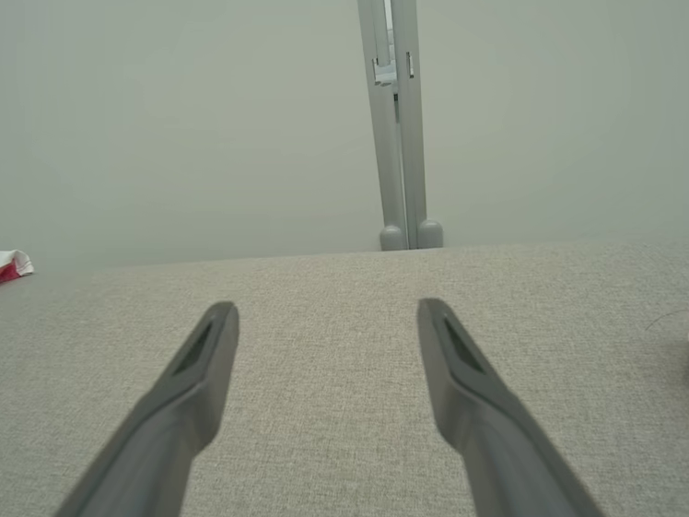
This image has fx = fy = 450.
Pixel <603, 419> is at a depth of 23.4 cm.
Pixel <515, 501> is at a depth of 6.5 cm.
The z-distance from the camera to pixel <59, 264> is 85.1 cm.
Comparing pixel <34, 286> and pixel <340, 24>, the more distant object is pixel <340, 24>.
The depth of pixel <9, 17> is 64.6 cm.
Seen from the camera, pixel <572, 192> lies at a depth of 69.9 cm.
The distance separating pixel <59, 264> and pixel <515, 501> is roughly 98.2 cm.
